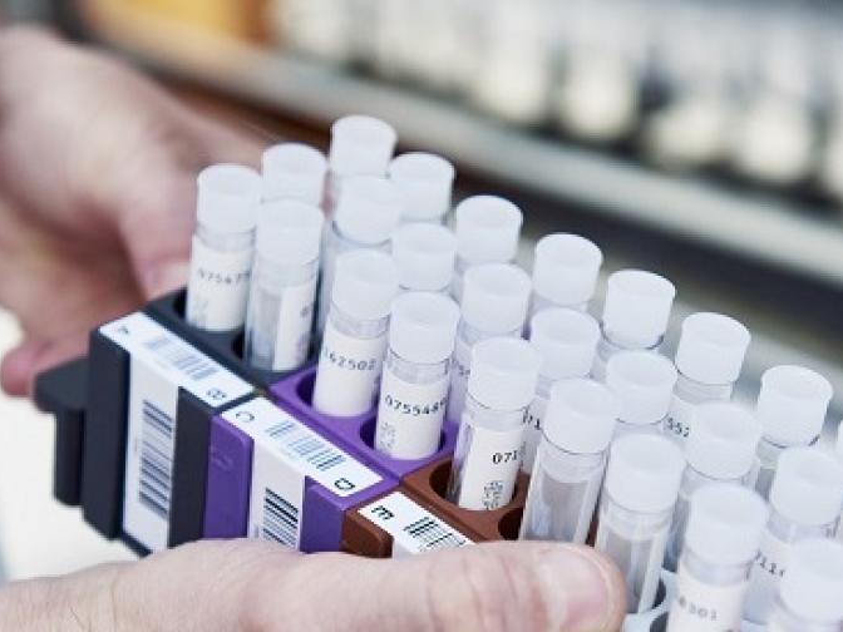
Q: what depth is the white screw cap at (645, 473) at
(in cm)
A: Close to 55.7 centimeters.
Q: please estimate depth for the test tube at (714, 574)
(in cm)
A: It's roughly 54.7 centimeters from the lens.
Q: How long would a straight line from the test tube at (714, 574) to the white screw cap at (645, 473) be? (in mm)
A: The distance is about 26 millimeters.
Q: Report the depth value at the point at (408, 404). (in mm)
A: Approximately 604 millimeters.
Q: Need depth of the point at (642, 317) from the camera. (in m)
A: Its depth is about 0.613 meters.
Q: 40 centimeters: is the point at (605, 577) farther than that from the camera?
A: yep
